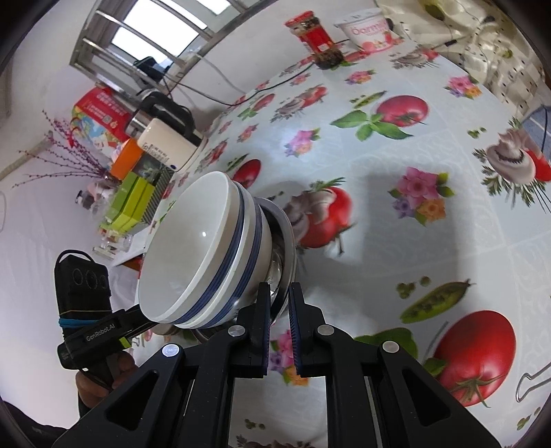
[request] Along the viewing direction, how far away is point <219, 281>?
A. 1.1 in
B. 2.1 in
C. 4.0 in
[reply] C
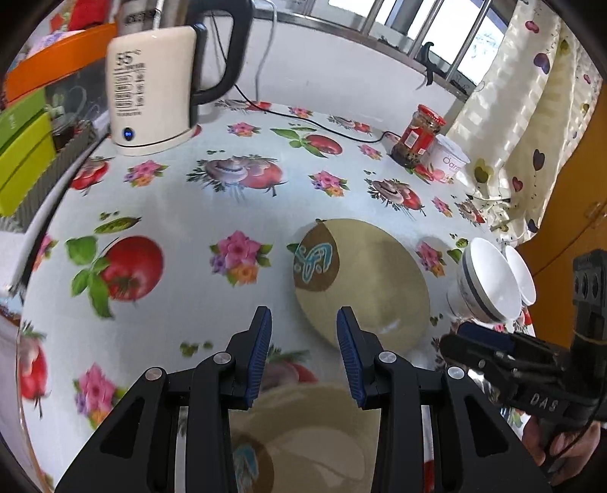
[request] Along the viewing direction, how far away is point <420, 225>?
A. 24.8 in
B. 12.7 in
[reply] B
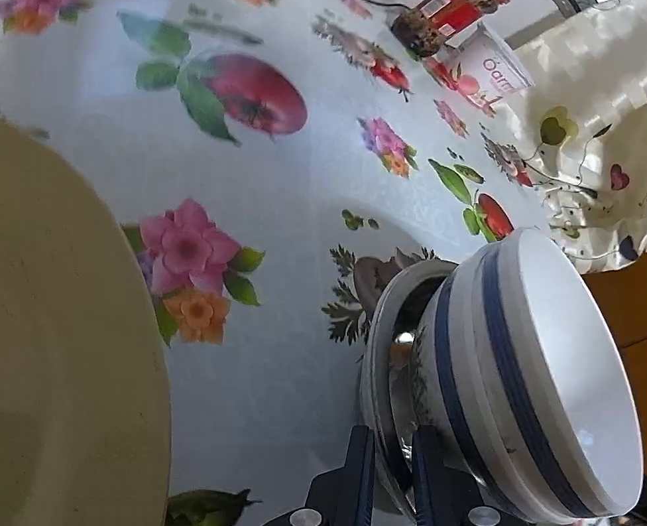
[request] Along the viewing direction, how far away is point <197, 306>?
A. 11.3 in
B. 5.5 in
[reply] B
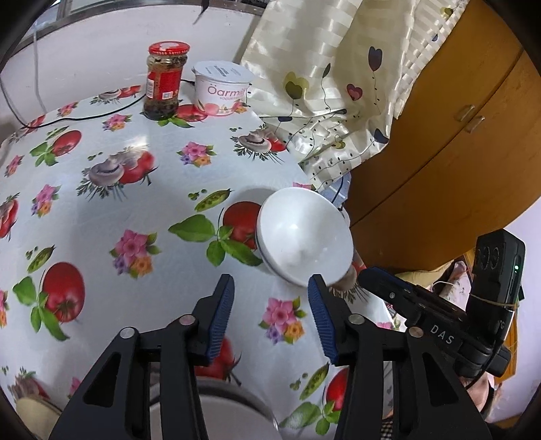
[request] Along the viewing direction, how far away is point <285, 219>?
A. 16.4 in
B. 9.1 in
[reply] B
